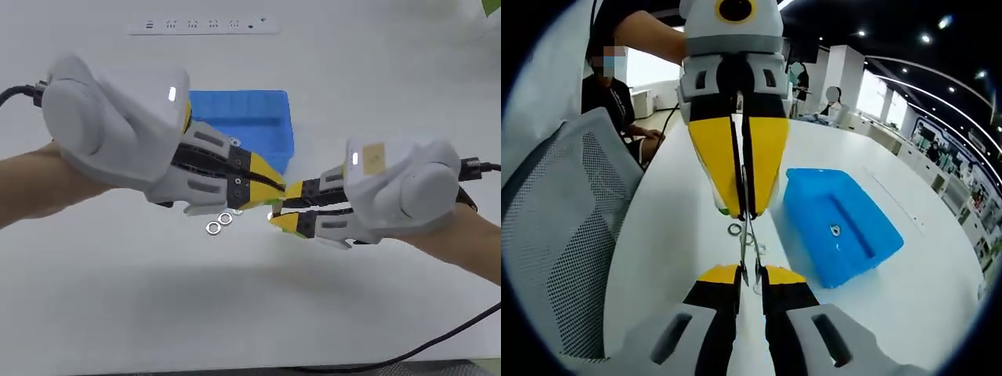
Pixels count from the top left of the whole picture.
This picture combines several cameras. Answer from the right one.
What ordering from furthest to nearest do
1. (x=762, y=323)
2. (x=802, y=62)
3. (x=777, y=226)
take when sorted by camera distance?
(x=802, y=62) > (x=777, y=226) > (x=762, y=323)

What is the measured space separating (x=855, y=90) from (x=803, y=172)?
462.8cm

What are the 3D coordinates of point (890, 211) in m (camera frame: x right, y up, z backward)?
(0.313, -0.043, -0.276)

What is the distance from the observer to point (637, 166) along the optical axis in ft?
0.837

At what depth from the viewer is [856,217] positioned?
0.741ft

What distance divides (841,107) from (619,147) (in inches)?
103.77

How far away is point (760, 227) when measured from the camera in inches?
8.27

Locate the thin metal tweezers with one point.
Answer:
(743, 249)

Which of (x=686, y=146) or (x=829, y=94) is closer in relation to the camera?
(x=686, y=146)

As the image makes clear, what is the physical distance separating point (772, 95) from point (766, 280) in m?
0.108

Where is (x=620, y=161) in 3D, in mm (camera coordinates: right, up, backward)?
(-229, 54, -218)

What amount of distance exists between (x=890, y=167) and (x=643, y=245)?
2.616ft

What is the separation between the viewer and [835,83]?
3.086 metres

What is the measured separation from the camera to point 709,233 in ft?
0.629

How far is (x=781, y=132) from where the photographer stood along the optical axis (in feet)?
0.267

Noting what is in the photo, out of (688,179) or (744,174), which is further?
(688,179)

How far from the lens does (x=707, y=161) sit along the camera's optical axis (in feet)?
0.251

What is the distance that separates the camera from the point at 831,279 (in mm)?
140
